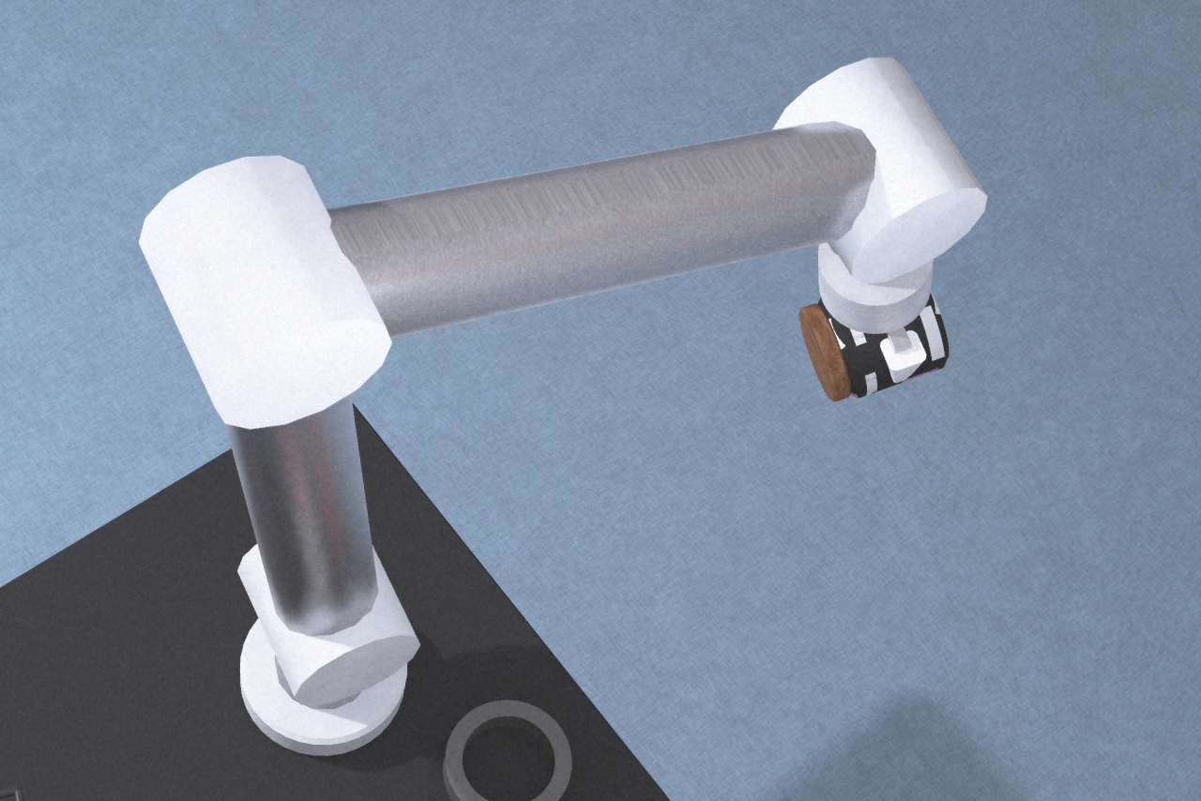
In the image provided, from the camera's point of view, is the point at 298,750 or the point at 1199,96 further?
the point at 1199,96

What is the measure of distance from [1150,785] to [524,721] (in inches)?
41.42

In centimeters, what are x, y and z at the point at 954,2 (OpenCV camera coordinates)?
(50.0, -56.3, 306.2)

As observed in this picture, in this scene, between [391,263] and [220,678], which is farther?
[220,678]

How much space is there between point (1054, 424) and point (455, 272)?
65.65 inches

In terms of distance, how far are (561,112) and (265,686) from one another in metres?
1.30

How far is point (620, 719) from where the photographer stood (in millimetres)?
2489

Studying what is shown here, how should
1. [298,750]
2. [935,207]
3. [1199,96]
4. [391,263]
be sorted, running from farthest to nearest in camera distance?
[1199,96]
[298,750]
[935,207]
[391,263]

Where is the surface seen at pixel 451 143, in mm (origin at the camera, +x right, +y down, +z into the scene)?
(-194, -336, 2830)

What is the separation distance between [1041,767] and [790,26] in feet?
3.56

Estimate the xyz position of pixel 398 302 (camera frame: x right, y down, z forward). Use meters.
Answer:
(-0.113, -0.055, 1.211)

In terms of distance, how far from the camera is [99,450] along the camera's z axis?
8.385 ft

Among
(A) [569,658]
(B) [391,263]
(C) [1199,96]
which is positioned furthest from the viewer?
(C) [1199,96]

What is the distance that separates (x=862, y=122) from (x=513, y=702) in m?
0.62

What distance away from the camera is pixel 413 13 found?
292.0cm

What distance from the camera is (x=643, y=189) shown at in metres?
1.31

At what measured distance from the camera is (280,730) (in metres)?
1.74

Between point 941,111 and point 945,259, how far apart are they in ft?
0.79

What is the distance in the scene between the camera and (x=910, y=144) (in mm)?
1413

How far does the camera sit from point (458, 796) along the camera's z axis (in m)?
1.75

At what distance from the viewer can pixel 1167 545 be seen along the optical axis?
2698mm

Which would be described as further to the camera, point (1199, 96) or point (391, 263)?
point (1199, 96)

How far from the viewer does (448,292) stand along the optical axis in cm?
123.0
